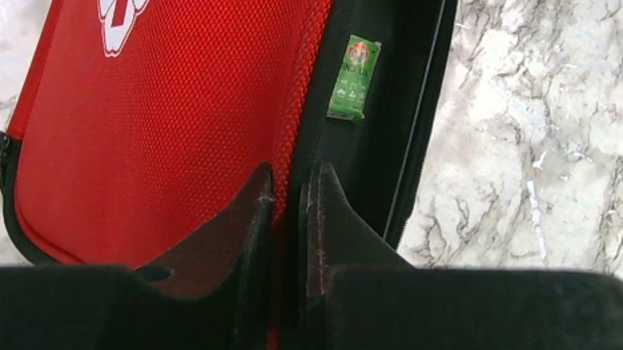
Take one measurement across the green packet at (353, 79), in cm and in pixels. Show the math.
Real size ≈ 5.7 cm
Opposite edges: (344, 119), (364, 39)
Apparent size = √((364 − 344)² + (119 − 39)²) = 82 px
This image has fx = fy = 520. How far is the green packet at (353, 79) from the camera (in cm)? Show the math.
Distance = focal length × real size / apparent size = 520 × 5.7 / 82 = 36.1 cm
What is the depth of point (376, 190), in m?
0.346
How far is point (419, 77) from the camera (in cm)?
34.0
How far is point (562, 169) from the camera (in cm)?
42.9
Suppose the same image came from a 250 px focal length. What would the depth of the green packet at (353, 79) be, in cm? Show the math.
Distance = focal length × real size / apparent size = 250 × 5.7 / 82 = 17.4 cm
